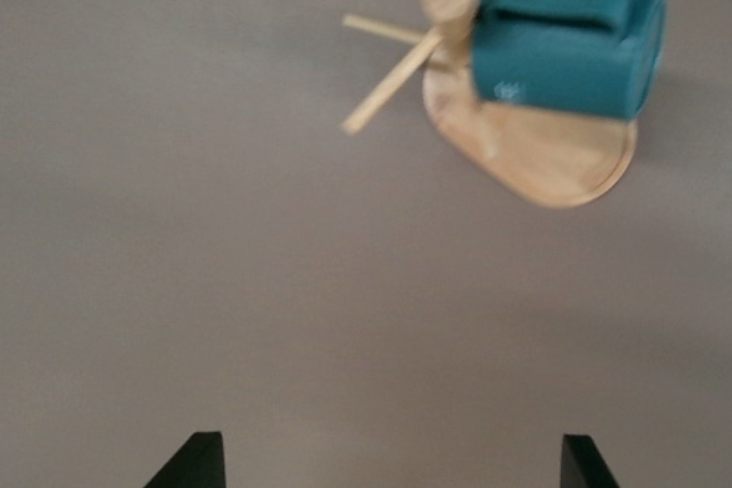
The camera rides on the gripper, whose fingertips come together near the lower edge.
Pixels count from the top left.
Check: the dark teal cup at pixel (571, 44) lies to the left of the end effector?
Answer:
nope
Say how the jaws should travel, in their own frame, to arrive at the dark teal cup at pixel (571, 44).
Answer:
right: 9.0 cm, up: 16.4 cm and forward: 16.9 cm
